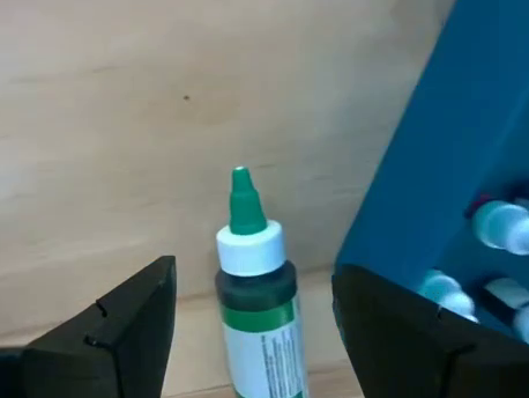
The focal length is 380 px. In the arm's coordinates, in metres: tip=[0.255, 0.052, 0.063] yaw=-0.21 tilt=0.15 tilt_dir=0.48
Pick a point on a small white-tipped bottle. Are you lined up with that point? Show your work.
Small white-tipped bottle: pixel (511, 230)
Where the gripper would land: (240, 235)
Gap right in the image ≈ 0.096 m
Gap up in the image ≈ 0.004 m
Image right, in the arm's axes = (cos(yaw), sin(yaw)) = (cos(-0.21), sin(-0.21)) = (0.978, -0.208)
Image up, in the arm's axes = (-sin(yaw), cos(yaw)) = (0.208, 0.978)
Move = gap right * image right + gap up * image up = 0.096 * (0.978, -0.208) + 0.004 * (0.208, 0.978) = (0.095, -0.016) m
Target = tip + move = (0.255, 0.052) + (0.095, -0.016) = (0.350, 0.036) m
Length of the move = sqrt(0.095^2 + (-0.016)^2) = 0.096 m
Lined up (within 0.02 m)? 0.096 >= 0.02, so no
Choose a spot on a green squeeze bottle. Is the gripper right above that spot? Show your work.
Green squeeze bottle: pixel (256, 275)
Where the gripper would land: (240, 235)
Gap right in the image ≈ 0.005 m
Gap up in the image ≈ -0.015 m
Image right, in the arm's axes = (cos(yaw), sin(yaw)) = (cos(-0.21), sin(-0.21)) = (0.978, -0.208)
Image up, in the arm's axes = (-sin(yaw), cos(yaw)) = (0.208, 0.978)
Move = gap right * image right + gap up * image up = 0.005 * (0.978, -0.208) + (-0.015) * (0.208, 0.978) = (0.002, -0.016) m
Target = tip + move = (0.255, 0.052) + (0.002, -0.016) = (0.257, 0.036) m
Length of the move = sqrt(0.002^2 + (-0.016)^2) = 0.016 m
Lined up (within 0.02 m)? 0.016 < 0.02, so yes
